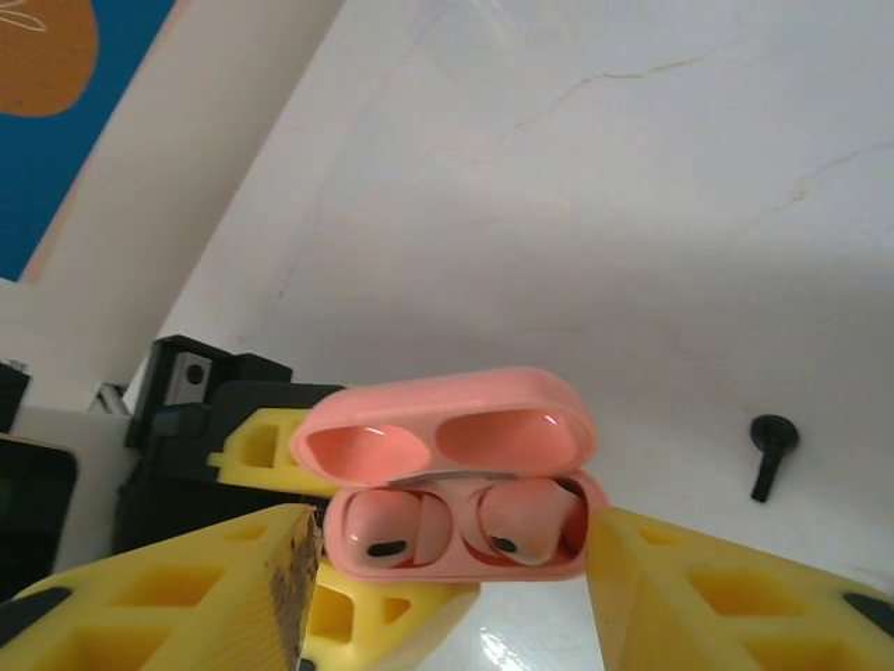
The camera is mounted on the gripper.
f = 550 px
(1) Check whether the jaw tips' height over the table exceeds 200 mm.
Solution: no
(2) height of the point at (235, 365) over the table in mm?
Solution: 152 mm
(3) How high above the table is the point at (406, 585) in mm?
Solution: 145 mm
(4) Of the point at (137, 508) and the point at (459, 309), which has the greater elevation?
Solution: the point at (137, 508)
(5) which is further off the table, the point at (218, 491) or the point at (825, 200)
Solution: the point at (218, 491)
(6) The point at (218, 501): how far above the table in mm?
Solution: 152 mm
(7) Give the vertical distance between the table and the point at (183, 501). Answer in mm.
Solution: 161 mm
